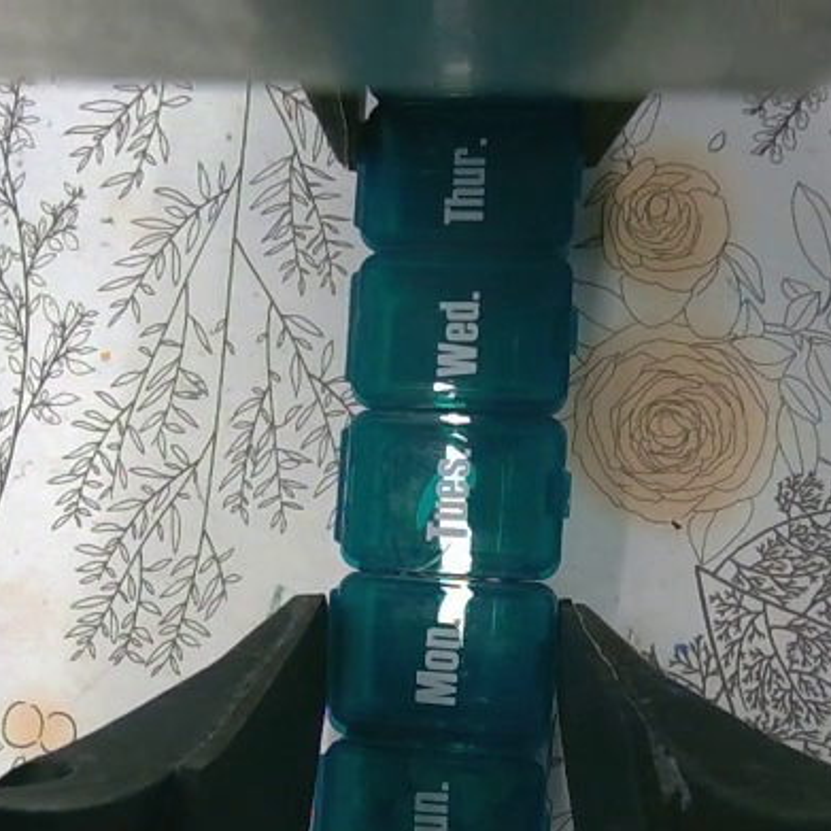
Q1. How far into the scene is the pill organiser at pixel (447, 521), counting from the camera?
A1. Its depth is about 5.6 in.

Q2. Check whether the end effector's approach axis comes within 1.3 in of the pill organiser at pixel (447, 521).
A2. yes

